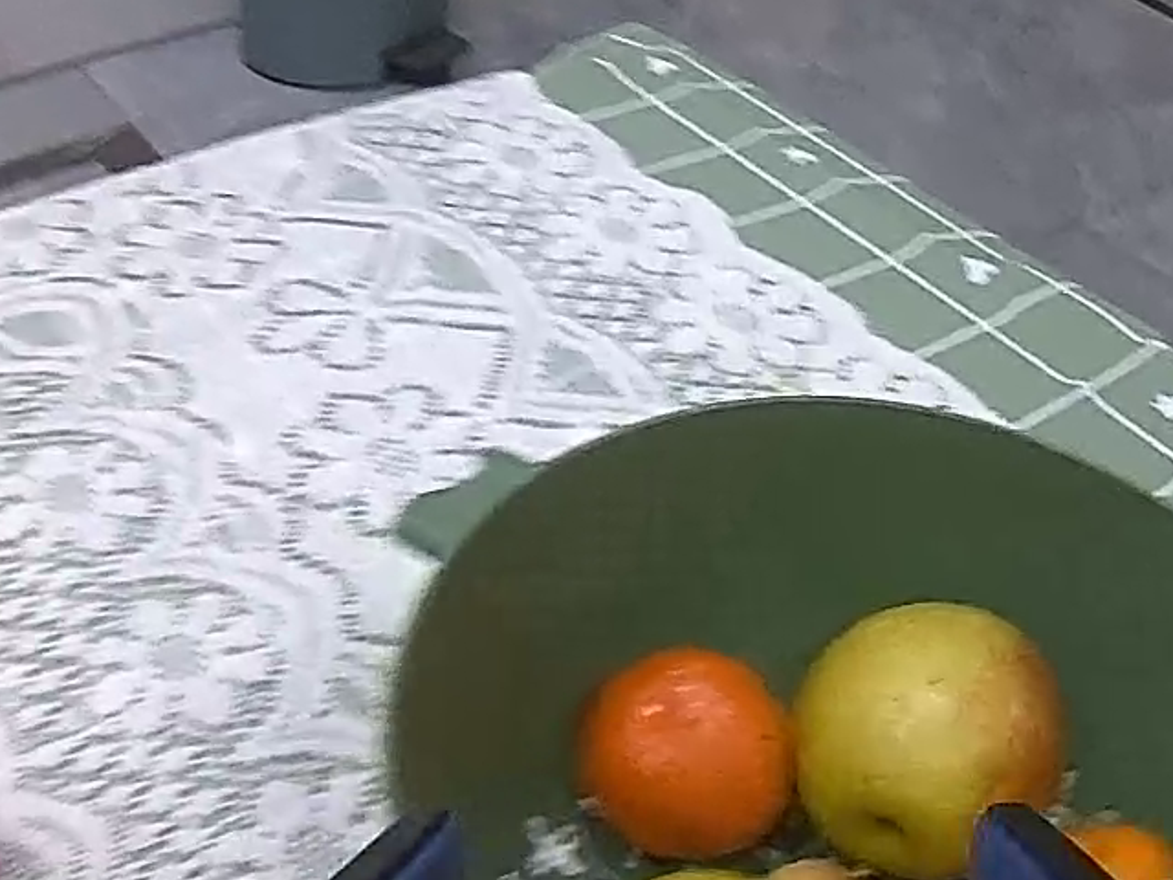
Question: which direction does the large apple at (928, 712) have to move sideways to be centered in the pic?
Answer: Left.

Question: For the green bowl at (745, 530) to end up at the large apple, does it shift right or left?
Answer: Right.

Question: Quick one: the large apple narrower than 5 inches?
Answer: Yes.

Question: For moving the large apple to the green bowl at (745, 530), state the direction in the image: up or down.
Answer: Up.

